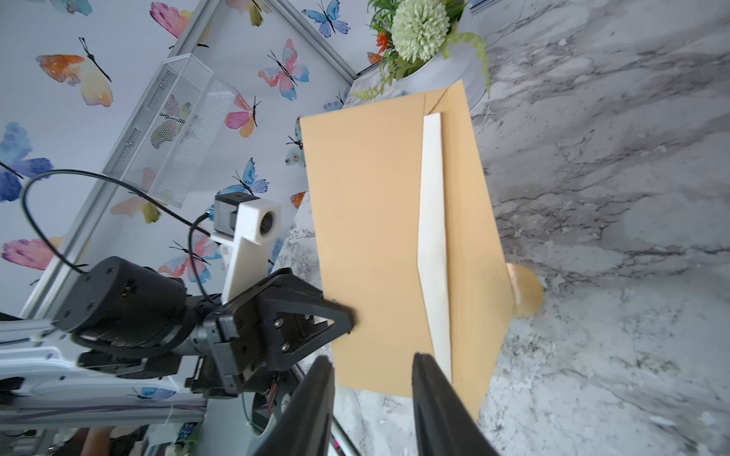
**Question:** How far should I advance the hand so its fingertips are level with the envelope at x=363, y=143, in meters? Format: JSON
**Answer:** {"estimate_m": 0.110}

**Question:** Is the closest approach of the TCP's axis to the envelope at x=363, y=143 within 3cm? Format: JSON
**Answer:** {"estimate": false}

